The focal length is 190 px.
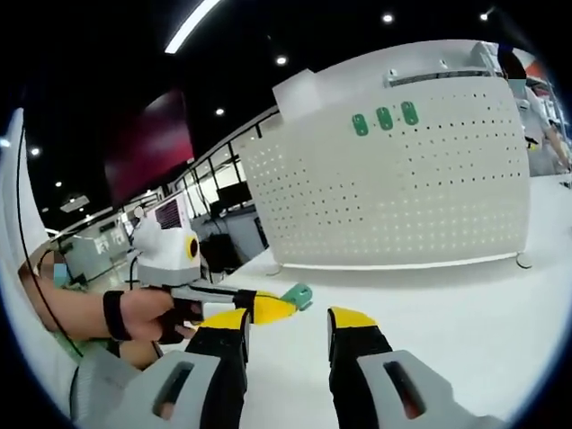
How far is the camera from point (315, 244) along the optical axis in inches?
18.84

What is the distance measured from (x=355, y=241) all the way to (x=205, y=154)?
5.615 m

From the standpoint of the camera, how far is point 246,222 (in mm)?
2299

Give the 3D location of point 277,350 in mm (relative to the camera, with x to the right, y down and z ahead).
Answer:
(-15, 226, 258)

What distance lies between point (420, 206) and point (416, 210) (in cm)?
1.2

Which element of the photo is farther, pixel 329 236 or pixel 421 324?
pixel 329 236

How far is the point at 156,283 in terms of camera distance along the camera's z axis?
0.155 meters

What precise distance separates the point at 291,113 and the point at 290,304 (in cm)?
298.1

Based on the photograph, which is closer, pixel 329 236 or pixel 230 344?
pixel 230 344

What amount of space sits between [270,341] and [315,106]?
2.848m

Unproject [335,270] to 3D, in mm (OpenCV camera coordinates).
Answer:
(128, 142, 461)

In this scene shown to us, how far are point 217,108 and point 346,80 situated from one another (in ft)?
8.226

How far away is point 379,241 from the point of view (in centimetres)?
37.4

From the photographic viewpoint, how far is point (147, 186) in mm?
646

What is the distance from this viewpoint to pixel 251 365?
0.762 ft

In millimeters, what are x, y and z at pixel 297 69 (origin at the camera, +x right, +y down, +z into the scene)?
(178, -2431, 2501)

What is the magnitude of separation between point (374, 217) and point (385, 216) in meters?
0.024

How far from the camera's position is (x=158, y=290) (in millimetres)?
156

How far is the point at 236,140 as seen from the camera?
4392 mm

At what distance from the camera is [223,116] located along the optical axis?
359.8cm

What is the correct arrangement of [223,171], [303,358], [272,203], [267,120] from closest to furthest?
1. [303,358]
2. [272,203]
3. [267,120]
4. [223,171]

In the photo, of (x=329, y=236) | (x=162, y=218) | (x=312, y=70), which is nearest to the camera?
(x=329, y=236)

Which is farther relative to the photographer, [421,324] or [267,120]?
[267,120]
